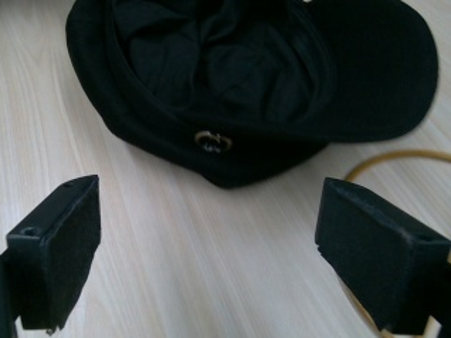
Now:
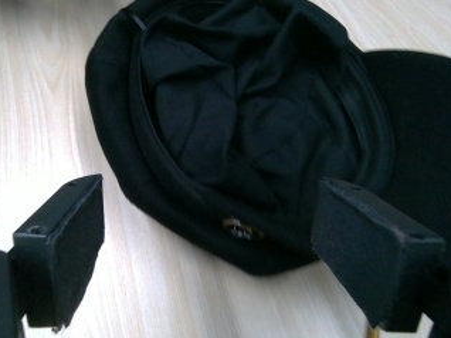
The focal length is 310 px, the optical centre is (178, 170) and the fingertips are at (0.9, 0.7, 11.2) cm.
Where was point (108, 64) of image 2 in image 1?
[85, 22]
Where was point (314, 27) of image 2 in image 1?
out of view
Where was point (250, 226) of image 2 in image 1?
[219, 136]
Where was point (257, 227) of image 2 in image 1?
[226, 135]
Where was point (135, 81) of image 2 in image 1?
[110, 33]
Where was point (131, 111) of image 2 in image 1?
[108, 58]
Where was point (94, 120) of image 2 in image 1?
[77, 69]
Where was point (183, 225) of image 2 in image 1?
[161, 144]
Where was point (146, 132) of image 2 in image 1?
[123, 71]
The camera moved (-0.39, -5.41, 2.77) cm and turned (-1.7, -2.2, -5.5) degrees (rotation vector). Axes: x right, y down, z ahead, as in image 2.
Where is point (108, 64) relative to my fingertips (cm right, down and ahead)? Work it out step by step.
Match in image 1: (85, 22)
Lens distortion: small
Without the rotation = (85, 22) rotated by (1.7, 2.2, 5.5) degrees = (112, 4)
Shift in y = 4 - 64 = -60 px
Pixels from centre = 4 - 170 = -166 px
Depth = (focal length * move down - pixels from centre * move ahead) / shift = (310 * (-5.41) - (-166) * 2.77) / (-60) = (-1677.1 - (-459.82)) / (-60) = -1217.28 / (-60) = 20.3 cm
Right of the camera = (x - centre x) * depth / focal length = (108 - 178) * 20.3 / 310 = -4.6 cm
Down from the camera = (y - centre y) * depth / focal length = (64 - 170) * 20.3 / 310 = -6.9 cm
From the fingertips = (right, down, depth) - fingertips = (-4.6, -6.9, 20.3) - (0.9, 0.7, 11.2) = (-5.5, -7.6, 9.1) cm
Would the fingertips close on that exact spot? no
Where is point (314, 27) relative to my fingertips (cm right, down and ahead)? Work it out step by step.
Match in image 1: out of view, so can't triangulate
Depth ~ 21.7 cm
Right of the camera = (x - centre x) * depth / focal length = (314 - 178) * 21.7 / 310 = 9.5 cm
Down from the camera = (y - centre y) * depth / focal length = (27 - 170) * 21.7 / 310 = -10.0 cm
From the fingertips = (right, down, depth) - fingertips = (9.5, -10.0, 21.7) - (0.9, 0.7, 11.2) = (8.6, -10.7, 10.5) cm
Would the fingertips close on that exact spot? no
